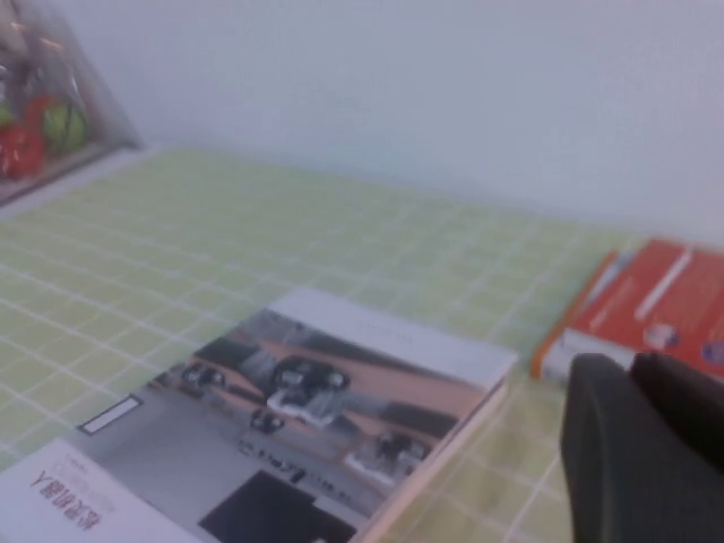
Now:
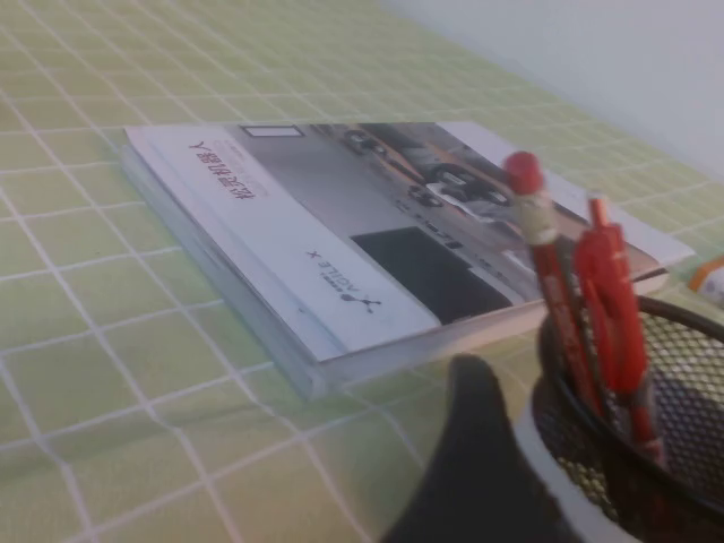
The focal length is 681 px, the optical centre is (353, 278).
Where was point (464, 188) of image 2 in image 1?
[302, 385]
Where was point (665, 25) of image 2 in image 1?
[441, 104]
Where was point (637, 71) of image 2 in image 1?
[438, 148]
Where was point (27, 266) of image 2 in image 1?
out of view
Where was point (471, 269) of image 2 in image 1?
[315, 503]
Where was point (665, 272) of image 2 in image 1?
[499, 386]
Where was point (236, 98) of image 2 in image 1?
[83, 360]
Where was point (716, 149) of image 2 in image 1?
[531, 192]
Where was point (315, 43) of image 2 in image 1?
[149, 240]
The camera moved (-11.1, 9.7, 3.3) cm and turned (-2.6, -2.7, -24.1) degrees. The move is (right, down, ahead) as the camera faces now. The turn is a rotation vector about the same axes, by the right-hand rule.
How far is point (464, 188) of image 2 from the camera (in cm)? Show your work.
Match in image 1: (302, 385)
Lens distortion: small
With the camera's turn undone = (302, 385) rotated by (2.6, 2.7, 24.1) degrees = (301, 331)
Disparity in x = 301 - 464 = -163 px
Pixels from centre = 301 - 353 = -52 px
Depth = (focal length * move right - pixels from centre * move ahead) / disparity = (681 * (-11.1) - (-52) * 3.3) / (-163) = (-7559.1 - (-171.6)) / (-163) = -7387.5 / (-163) = 45.3 cm
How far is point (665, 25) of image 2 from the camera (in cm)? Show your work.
Match in image 1: (441, 104)
Lens distortion: small
With the camera's turn undone = (441, 104) rotated by (2.6, 2.7, 24.1) degrees = (546, 129)
Disparity in x = 546 - 665 = -119 px
Pixels from centre = 546 - 353 = 193 px
Depth = (focal length * move right - pixels from centre * move ahead) / disparity = (681 * (-11.1) - 193 * 3.3) / (-119) = (-7559.1 - 636.9) / (-119) = -8196 / (-119) = 68.9 cm
